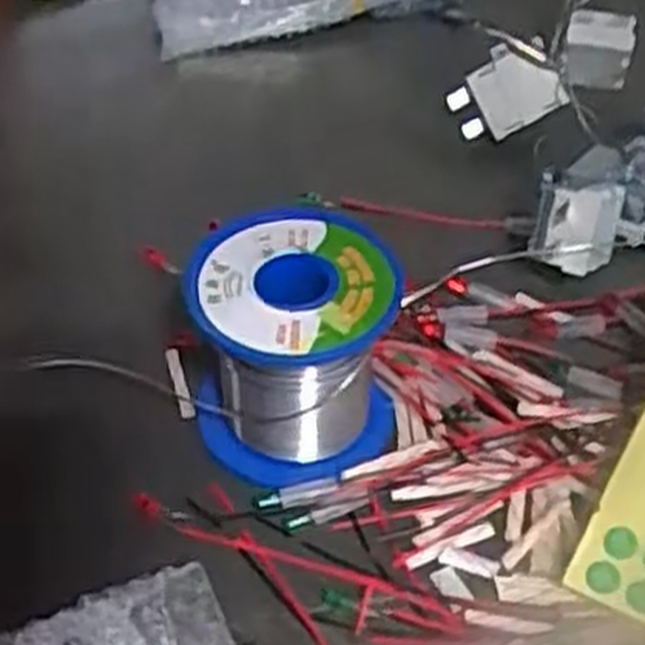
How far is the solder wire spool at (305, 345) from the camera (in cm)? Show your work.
Opposite edges: (294, 205), (294, 484)
Actual size ≈ 9.0 cm
Apparent size = 484 - 205 = 279 px
Focal length ≈ 1080 px
Depth = focal length · actual size / apparent size = 1080 · 9.0 / 279 = 34.8 cm
